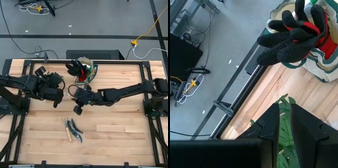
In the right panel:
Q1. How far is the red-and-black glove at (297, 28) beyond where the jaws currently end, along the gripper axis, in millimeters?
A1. The red-and-black glove at (297, 28) is 186 millimeters ahead.

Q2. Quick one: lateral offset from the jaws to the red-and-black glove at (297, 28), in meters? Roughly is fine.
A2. Around 0.03 meters right.

